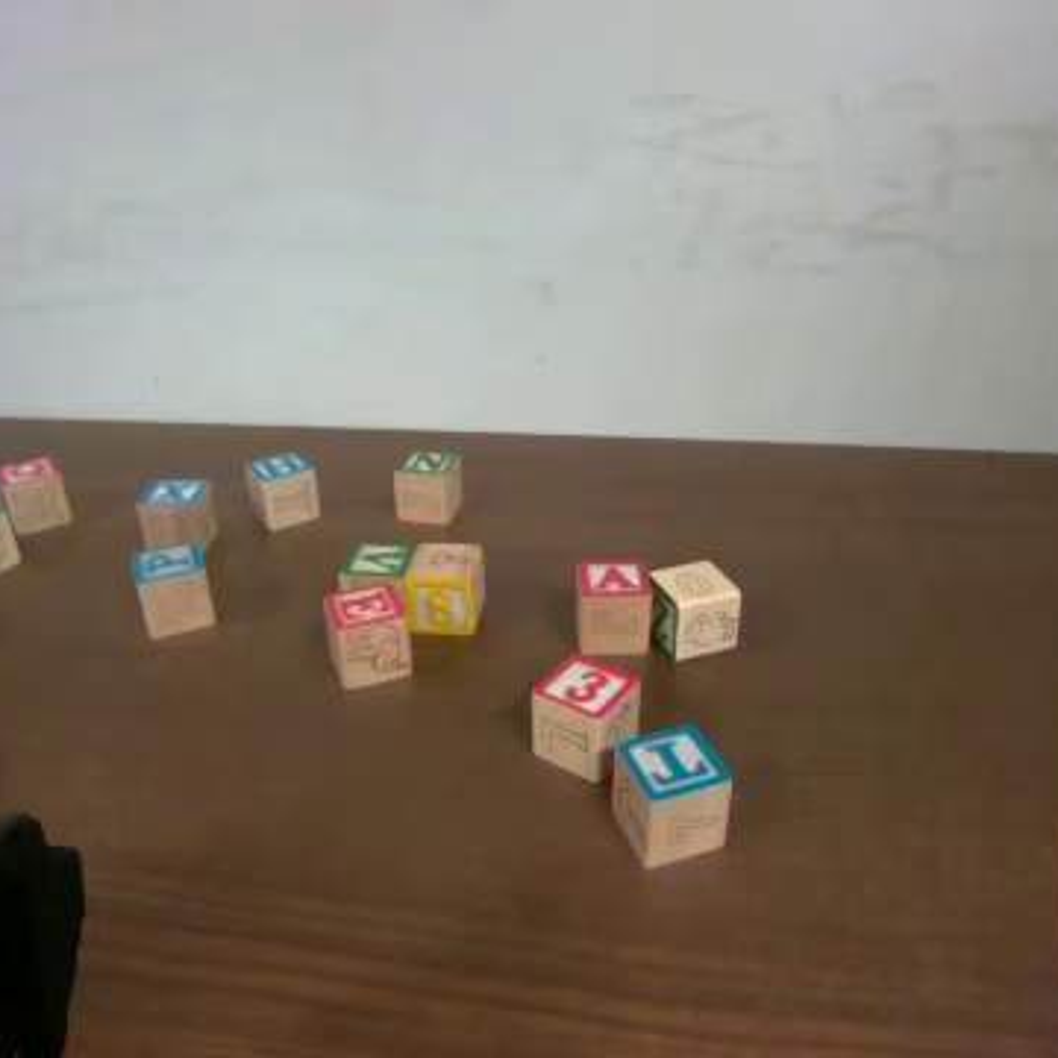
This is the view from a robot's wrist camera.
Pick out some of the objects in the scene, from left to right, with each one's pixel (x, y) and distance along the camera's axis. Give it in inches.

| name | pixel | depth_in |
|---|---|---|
| wooden alphabet block | [171, 586] | 16.8 |
| wooden alphabet block | [171, 512] | 19.3 |
| wooden alphabet block | [283, 489] | 20.3 |
| wooden alphabet block | [368, 630] | 15.5 |
| wooden alphabet block | [427, 486] | 20.5 |
| wooden alphabet block | [445, 583] | 16.6 |
| wooden alphabet block | [586, 706] | 13.5 |
| wooden alphabet block | [612, 598] | 16.1 |
| wooden alphabet block | [671, 789] | 12.1 |
| wooden alphabet block | [695, 606] | 15.9 |

